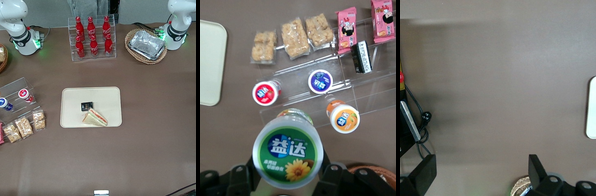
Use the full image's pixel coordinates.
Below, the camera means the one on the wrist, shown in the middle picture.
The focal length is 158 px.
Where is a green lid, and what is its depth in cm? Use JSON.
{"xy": [288, 157], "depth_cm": 11.7}
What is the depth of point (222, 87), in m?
0.524
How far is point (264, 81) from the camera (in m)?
0.519
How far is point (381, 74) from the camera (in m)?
0.510
